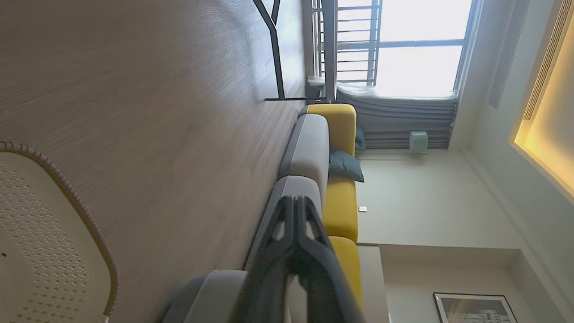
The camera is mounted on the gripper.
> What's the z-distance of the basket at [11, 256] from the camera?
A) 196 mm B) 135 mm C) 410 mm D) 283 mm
C)
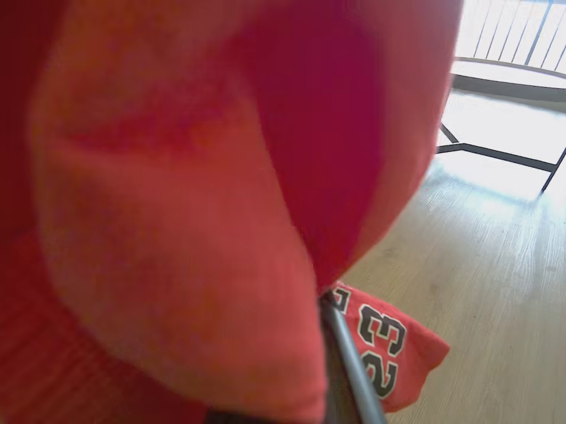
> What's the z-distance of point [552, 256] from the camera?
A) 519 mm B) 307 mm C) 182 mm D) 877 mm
D)
